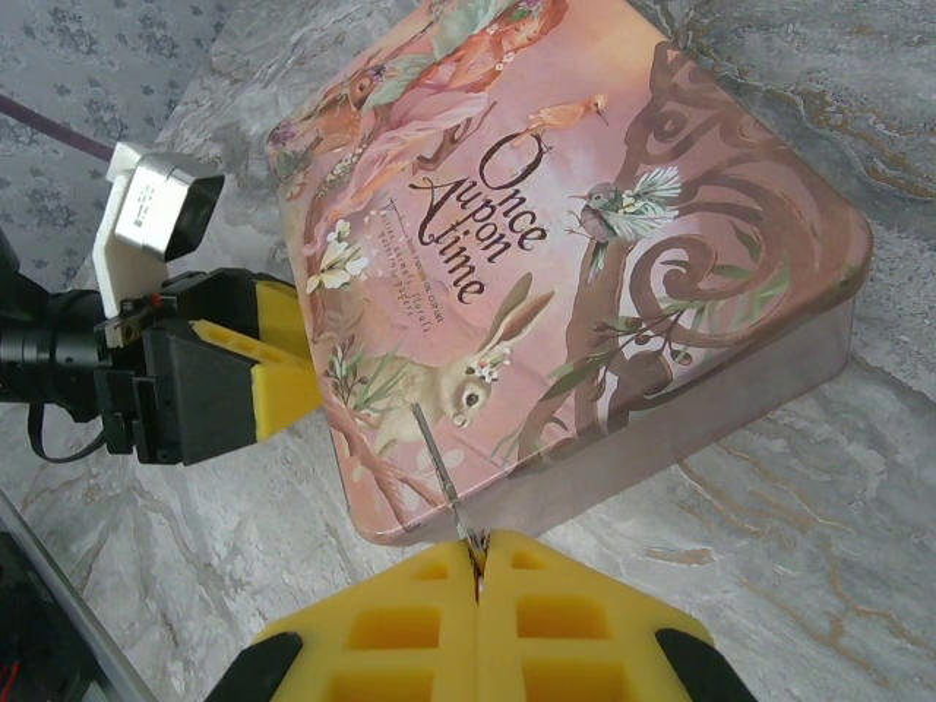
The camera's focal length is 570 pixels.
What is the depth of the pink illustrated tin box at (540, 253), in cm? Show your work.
Actual size ≈ 19.3 cm
Endpoints: (303, 309), (830, 186)
Size in pixels = √((830 − 303)² + (309 − 186)²) = 541 px
Depth = focal length × actual size ÷ size in pixels = 570 × 19.3 ÷ 541 = 20.3 cm
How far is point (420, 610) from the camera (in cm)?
7.1
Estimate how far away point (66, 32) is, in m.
0.592
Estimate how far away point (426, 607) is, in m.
0.071
